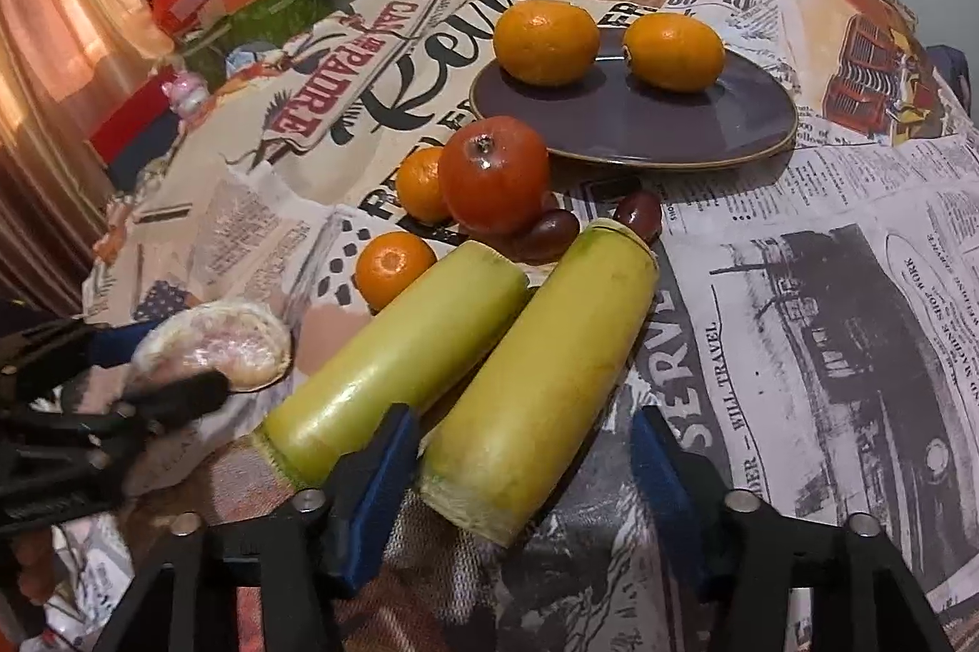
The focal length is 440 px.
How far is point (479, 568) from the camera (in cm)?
11.1
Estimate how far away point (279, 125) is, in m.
0.280
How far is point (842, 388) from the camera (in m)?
0.131
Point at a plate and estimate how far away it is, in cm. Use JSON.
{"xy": [608, 116], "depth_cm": 23.4}
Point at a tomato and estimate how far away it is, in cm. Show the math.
Location: (497, 162)
Opposite edges: (439, 175), (549, 175)
Size in the image = 549 - 439 = 110 px
Physical size ~ 4.4 cm
Distance = focal length * physical size / size in the image = 440 * 4.4 / 110 = 17.6 cm
